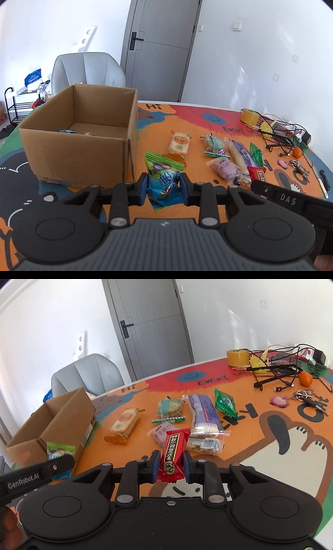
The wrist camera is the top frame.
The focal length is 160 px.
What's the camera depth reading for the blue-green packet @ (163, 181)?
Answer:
About 14.0 centimetres.
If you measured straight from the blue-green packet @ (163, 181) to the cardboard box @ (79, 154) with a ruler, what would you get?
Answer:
They're about 10.1 centimetres apart.
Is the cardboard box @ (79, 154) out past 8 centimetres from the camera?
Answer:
Yes
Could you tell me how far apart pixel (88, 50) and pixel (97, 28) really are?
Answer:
I'd say 29.5 centimetres.
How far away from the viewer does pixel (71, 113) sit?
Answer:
31.1 centimetres.
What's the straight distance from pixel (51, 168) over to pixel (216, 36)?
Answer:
I'd say 173.2 centimetres.
